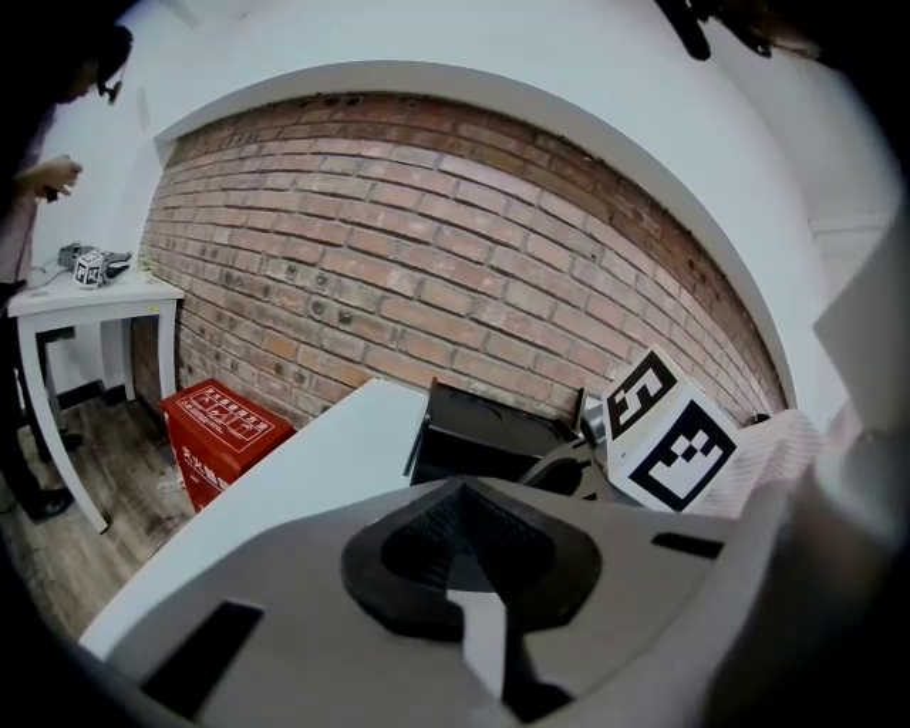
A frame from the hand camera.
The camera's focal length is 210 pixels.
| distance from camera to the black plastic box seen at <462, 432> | 22 centimetres. |
